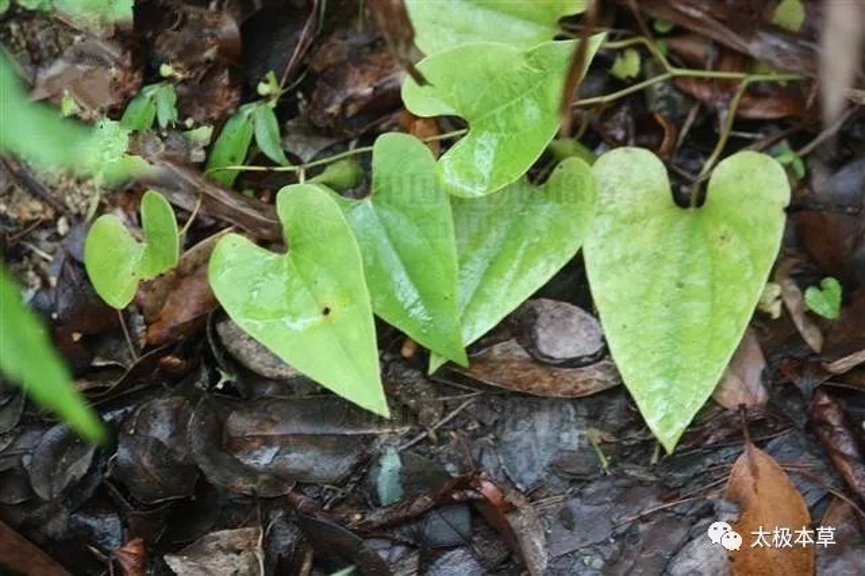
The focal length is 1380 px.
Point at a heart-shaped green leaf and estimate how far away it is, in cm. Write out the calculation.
Location: (680, 275)
Edges: (653, 432), (723, 161)
Size in pixels = √((723 − 653)² + (432 − 161)²) = 280 px
Physical size ≈ 8.9 cm
Distance = focal length × physical size / size in pixels = 1380 × 8.9 / 280 = 43.9 cm
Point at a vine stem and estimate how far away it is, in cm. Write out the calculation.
Location: (329, 158)
Edges: (204, 172), (466, 131)
Size in pixels = √((466 − 204)² + (172 − 131)²) = 265 px
Physical size ≈ 9.1 cm
Distance = focal length × physical size / size in pixels = 1380 × 9.1 / 265 = 47.4 cm
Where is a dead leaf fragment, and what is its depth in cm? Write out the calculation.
Location: (539, 375)
Edges: (460, 371), (618, 384)
Size in pixels = √((618 − 460)² + (384 − 371)²) = 159 px
Physical size ≈ 5.2 cm
Distance = focal length × physical size / size in pixels = 1380 × 5.2 / 159 = 45.1 cm
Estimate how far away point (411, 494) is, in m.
0.43
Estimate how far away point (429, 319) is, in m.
0.43
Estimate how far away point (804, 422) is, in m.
0.44
